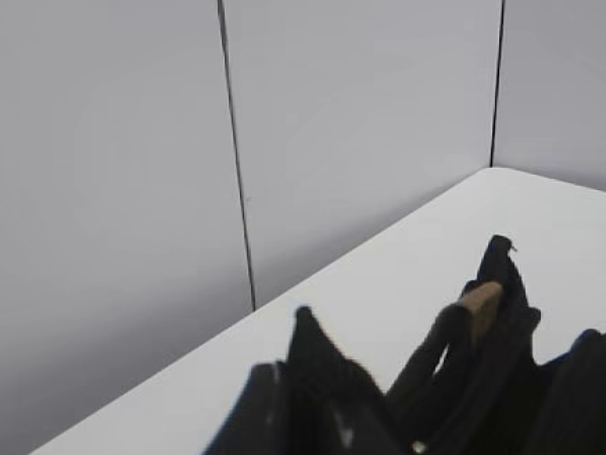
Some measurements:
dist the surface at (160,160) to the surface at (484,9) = 0.44 meters
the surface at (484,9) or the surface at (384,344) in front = The surface at (384,344)
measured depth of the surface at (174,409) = 0.51 meters
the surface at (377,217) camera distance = 0.77 meters
